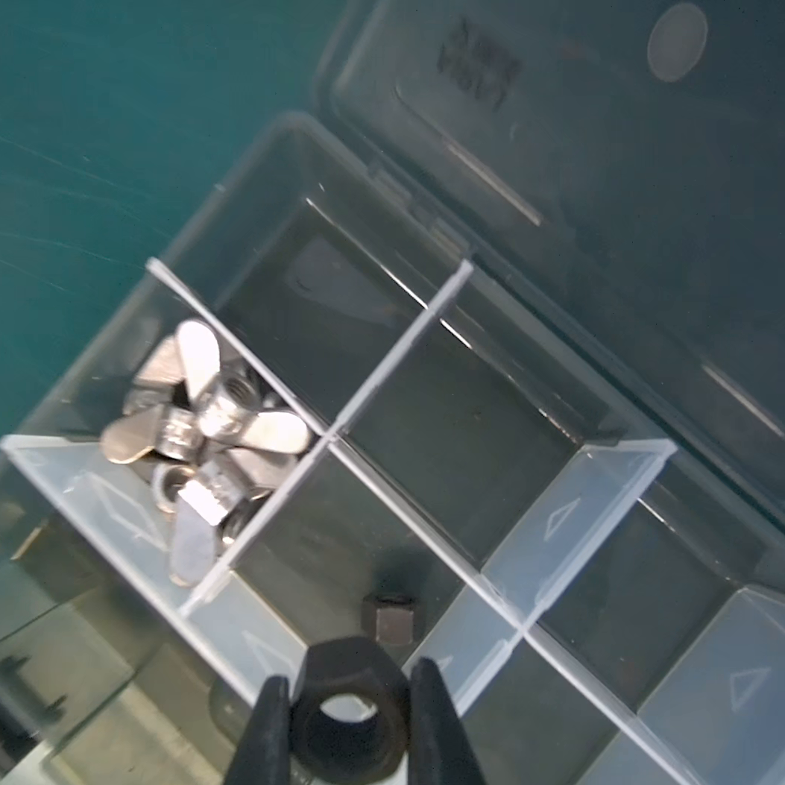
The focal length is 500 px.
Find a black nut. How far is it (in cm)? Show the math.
Location: (351, 753)
Endpoints: (292, 709), (408, 713)
Size in the image = sqrt((408 - 292)^2 + (713 - 709)^2) = 116 px
True size ≈ 1.9 cm
Distance = focal length * true size / size in the image = 500 * 1.9 / 116 = 8.2 cm
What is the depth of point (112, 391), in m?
0.175
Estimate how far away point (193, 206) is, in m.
0.207
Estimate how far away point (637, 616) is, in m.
0.182
